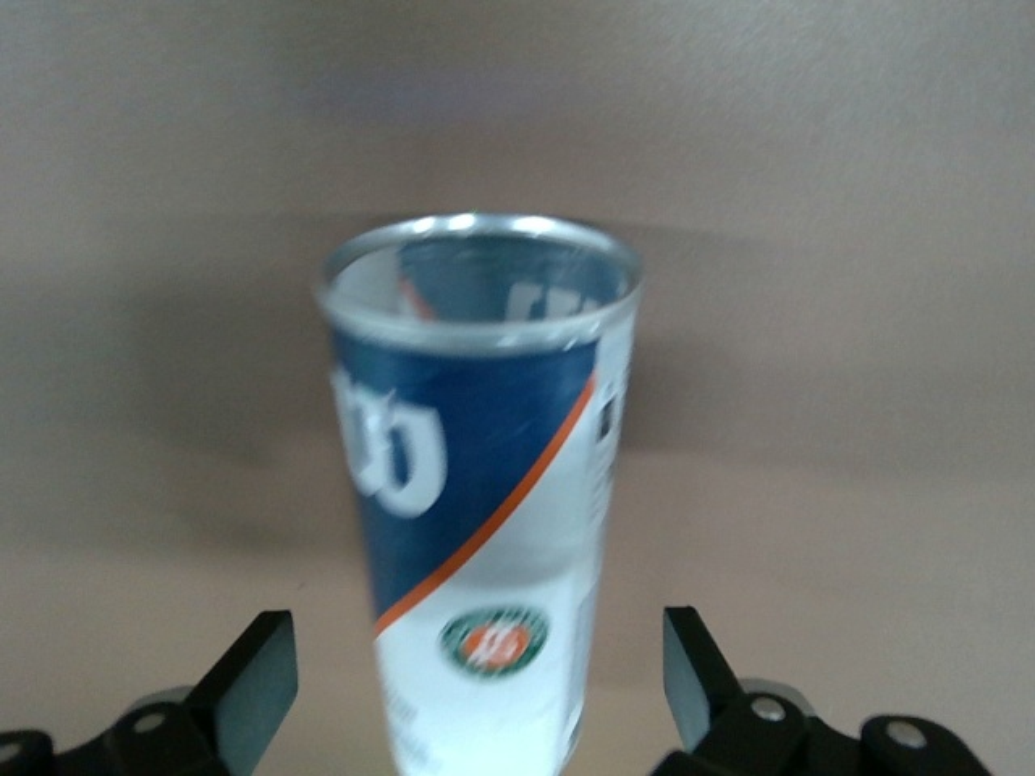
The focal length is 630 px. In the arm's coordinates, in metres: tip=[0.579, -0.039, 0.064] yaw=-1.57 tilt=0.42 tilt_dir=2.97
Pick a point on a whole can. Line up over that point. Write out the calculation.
Whole can: pixel (479, 561)
Going straight down, the gripper lands at: (480, 618)
Error right in the picture ≈ 0.001 m
Error up in the picture ≈ 0.022 m
Picture right, in the arm's axes = (cos(yaw), sin(yaw)) = (cos(-1.57), sin(-1.57)) = (0.001, -1.000)
Picture up, in the arm's axes = (-sin(yaw), cos(yaw)) = (1.000, 0.001)
Move = error right × picture right + error up × picture up = 0.001 × (0.001, -1.000) + 0.022 × (1.000, 0.001) = (0.022, -0.001) m
New position = tip + move = (0.579, -0.039) + (0.022, -0.001) = (0.601, -0.040) m
Length of the move = √(0.022² + (-0.001)²) = 0.022 m
Lined up to begin with (within 0.02 m)? 0.022 ≥ 0.02, so no
